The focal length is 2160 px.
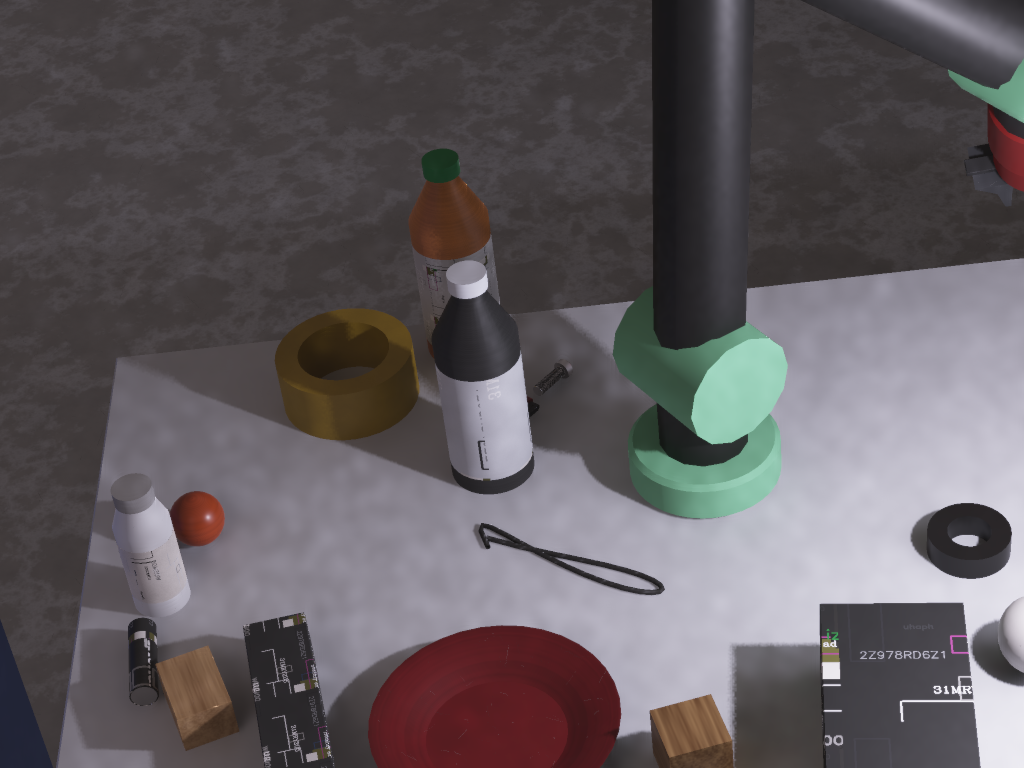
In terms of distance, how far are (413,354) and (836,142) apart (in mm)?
1743

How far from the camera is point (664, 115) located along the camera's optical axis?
1467 millimetres

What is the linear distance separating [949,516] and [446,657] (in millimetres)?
387

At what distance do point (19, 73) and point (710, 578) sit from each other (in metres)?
2.520

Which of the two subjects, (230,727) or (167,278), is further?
(167,278)

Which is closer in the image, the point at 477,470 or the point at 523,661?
the point at 523,661

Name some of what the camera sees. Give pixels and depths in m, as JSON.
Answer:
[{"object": "bottle", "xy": [482, 386], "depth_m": 1.622}, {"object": "ball", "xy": [197, 518], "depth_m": 1.651}]

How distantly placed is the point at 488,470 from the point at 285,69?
85.17 inches

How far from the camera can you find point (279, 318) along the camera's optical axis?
3.170 m

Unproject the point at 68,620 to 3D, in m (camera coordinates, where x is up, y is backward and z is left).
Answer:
(-0.299, -2.725, 0.560)

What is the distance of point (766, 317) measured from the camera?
1829mm

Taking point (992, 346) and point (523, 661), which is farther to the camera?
point (992, 346)

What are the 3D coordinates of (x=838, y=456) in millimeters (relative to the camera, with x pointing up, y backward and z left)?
(-57, -1686, -255)

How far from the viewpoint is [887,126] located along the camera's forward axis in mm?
3399

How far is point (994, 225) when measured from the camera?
3.171 m

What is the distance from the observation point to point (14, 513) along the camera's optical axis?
2893 mm

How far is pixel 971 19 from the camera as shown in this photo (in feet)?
4.725

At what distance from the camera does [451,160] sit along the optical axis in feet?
5.644
